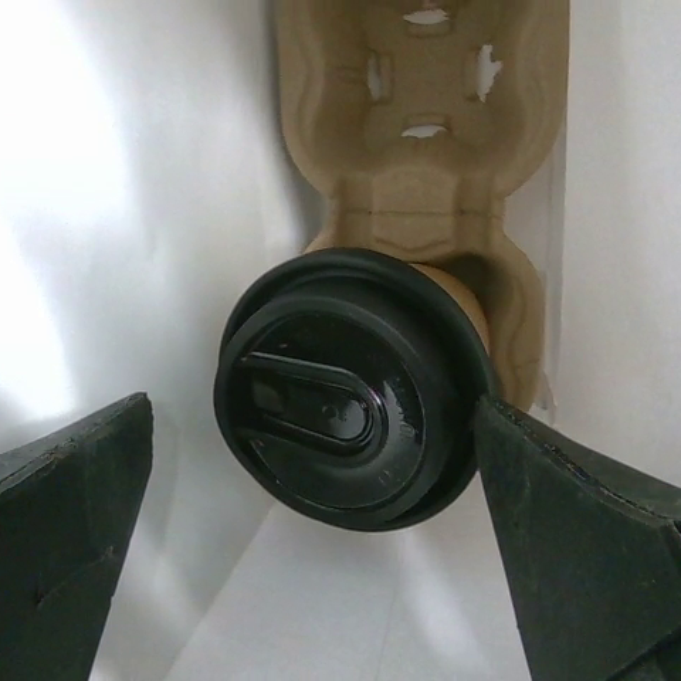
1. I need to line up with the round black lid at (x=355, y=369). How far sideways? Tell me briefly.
Just about 11 mm right.
